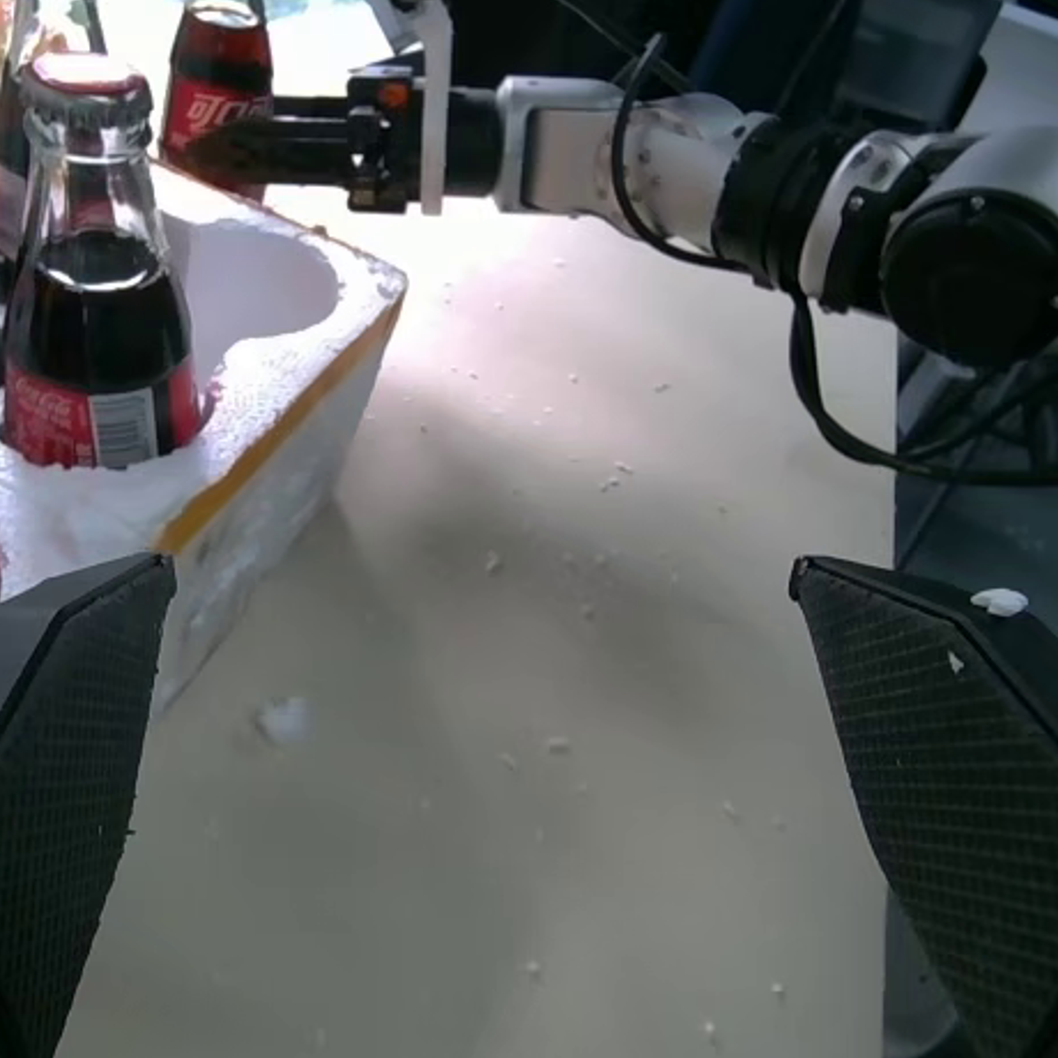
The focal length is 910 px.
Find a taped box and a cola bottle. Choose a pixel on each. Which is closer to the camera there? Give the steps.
Taped box: pixel (293, 281), depth ≈ 32.0 cm
Cola bottle: pixel (97, 350), depth ≈ 21.9 cm
Comparison: 21.9 < 32.0
Closer: cola bottle
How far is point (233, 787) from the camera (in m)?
0.28
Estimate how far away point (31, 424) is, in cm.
23.3
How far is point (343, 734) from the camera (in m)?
0.30
